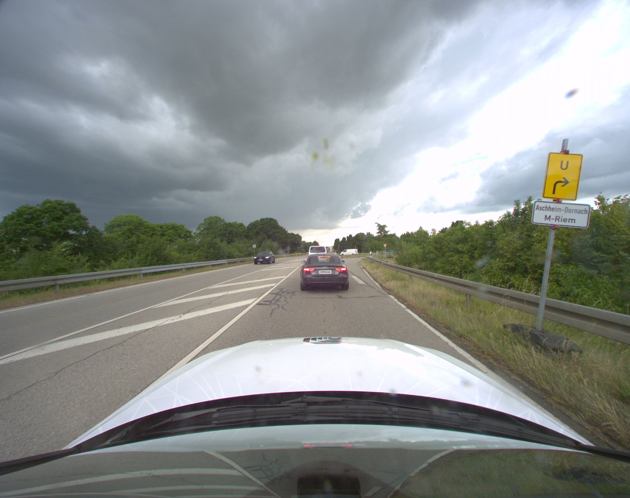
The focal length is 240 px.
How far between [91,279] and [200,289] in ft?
14.9

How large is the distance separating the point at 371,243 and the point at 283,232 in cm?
2758

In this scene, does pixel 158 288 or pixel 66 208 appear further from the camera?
pixel 66 208

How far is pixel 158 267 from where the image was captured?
45.4 ft

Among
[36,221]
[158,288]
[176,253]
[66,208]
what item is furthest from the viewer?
[66,208]

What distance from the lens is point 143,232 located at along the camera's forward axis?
4183cm

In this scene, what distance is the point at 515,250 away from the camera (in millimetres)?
15810

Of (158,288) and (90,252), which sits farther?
(90,252)

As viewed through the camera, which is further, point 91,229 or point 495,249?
point 91,229

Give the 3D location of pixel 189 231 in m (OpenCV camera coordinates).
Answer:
(-31.23, -3.85, 56.56)

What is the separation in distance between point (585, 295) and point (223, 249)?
95.0 ft

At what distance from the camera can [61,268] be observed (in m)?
10.5

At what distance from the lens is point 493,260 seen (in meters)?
17.4

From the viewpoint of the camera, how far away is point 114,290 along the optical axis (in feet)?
31.8

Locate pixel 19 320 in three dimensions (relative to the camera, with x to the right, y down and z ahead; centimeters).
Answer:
(-694, 165, 545)

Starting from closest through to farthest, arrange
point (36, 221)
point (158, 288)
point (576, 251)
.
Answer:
point (158, 288) → point (576, 251) → point (36, 221)

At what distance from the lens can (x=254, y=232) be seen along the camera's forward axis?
7287 cm

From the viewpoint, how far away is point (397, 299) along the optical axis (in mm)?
7152

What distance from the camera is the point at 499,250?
1791cm

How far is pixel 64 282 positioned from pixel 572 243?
74.8ft

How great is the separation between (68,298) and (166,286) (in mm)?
2991

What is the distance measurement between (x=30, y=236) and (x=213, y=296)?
39319 mm

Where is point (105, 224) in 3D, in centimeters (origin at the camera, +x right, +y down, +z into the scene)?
(-3643, -396, 4023)
